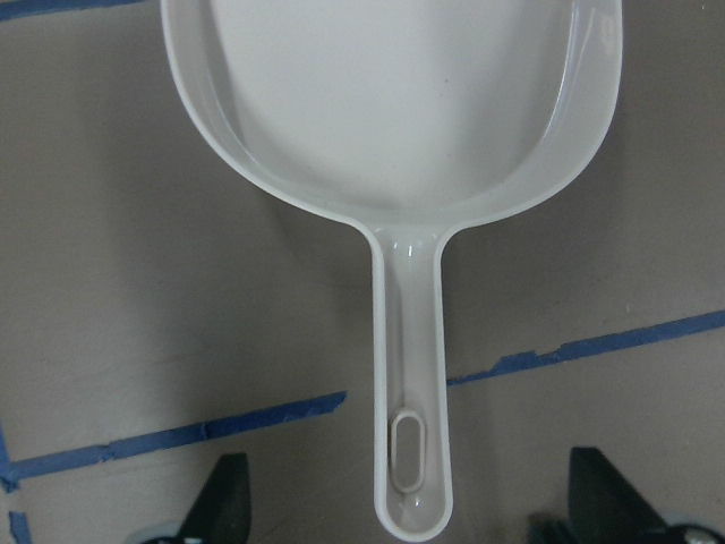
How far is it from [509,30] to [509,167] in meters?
0.077

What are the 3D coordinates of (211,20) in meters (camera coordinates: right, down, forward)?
(-0.081, -0.133, 0.276)

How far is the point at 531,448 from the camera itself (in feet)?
0.991

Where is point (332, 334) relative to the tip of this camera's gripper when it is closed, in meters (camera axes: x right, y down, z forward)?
(-0.031, -0.024, 0.131)

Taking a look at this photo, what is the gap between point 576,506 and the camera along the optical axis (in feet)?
0.474

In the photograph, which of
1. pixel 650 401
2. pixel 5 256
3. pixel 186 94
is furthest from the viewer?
pixel 650 401

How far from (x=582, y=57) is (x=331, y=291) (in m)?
0.194

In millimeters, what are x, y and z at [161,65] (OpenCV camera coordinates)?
(-109, -112, 281)

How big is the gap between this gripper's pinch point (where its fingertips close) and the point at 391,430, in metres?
0.066

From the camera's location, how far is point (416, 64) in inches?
11.44

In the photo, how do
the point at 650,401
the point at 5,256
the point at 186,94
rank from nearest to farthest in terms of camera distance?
the point at 186,94 < the point at 5,256 < the point at 650,401

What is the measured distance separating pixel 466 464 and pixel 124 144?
0.257 m

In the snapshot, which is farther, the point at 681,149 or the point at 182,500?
the point at 681,149

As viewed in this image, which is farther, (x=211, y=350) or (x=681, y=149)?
(x=681, y=149)

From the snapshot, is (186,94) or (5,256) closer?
(186,94)

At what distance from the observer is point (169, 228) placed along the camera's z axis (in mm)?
283

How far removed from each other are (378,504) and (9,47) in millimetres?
293

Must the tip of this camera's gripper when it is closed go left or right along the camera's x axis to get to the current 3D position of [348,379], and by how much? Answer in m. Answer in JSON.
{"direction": "left", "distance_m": 0.022}

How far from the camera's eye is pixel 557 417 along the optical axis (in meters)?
0.303

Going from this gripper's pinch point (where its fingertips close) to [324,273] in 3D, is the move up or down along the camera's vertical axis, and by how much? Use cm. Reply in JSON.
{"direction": "up", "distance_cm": 5.8}

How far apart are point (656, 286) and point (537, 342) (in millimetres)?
79

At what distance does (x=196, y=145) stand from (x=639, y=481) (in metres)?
0.317

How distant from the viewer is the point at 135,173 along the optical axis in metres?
0.280

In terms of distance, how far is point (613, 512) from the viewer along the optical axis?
0.120 m

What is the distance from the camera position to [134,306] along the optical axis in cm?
28.1

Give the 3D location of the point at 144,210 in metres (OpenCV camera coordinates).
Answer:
(-0.118, -0.034, 0.281)

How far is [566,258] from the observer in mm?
303
